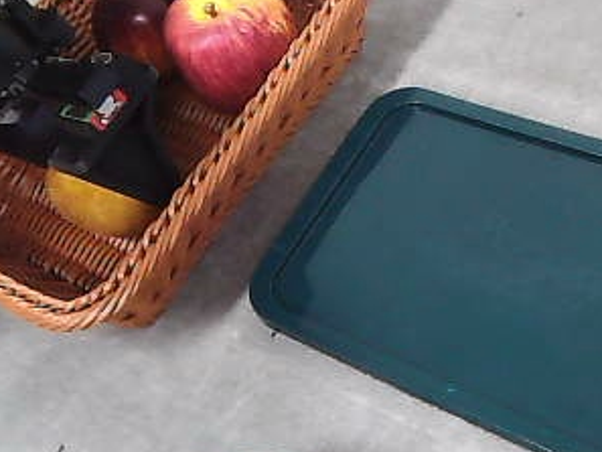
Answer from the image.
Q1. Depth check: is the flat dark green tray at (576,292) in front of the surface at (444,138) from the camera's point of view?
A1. yes

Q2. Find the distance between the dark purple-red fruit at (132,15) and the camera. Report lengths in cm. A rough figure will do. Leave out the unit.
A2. 54

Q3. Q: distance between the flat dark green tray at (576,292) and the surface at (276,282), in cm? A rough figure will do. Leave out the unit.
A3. 15

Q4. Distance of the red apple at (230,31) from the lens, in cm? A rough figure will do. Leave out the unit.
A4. 50

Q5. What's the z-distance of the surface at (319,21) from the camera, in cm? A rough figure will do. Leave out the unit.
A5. 49

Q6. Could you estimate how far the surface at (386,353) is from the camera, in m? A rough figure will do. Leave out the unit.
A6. 0.44

